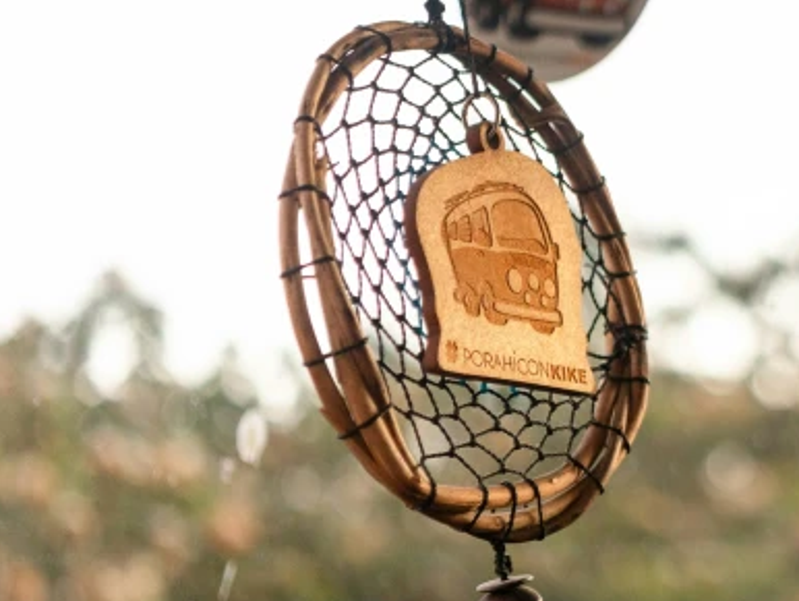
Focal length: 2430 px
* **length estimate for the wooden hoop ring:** 12.4 cm.
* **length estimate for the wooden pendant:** 6.1 cm.
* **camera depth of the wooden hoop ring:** 53.8 cm.
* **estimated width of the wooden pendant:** 3.8 cm.
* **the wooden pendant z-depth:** 56.0 cm.
